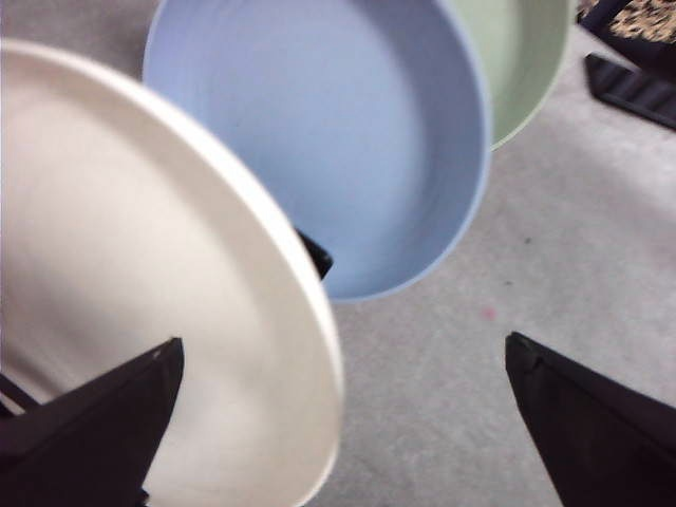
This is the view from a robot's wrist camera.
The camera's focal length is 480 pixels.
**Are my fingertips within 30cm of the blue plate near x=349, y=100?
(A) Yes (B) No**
A

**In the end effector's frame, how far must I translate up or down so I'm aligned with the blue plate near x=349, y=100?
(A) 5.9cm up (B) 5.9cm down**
A

